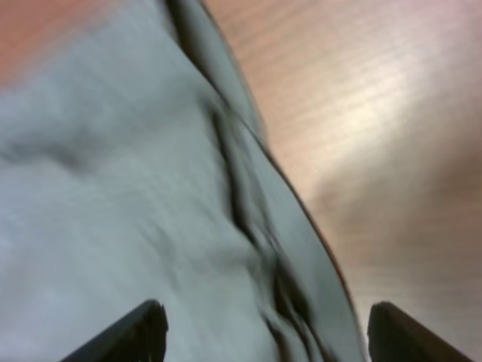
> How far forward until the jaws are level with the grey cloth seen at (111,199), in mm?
About 142 mm.
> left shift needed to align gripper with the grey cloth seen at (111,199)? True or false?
True.
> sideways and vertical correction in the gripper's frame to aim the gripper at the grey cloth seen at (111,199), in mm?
107 mm left, 32 mm down.
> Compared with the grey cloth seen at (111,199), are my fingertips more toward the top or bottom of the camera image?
Bottom.
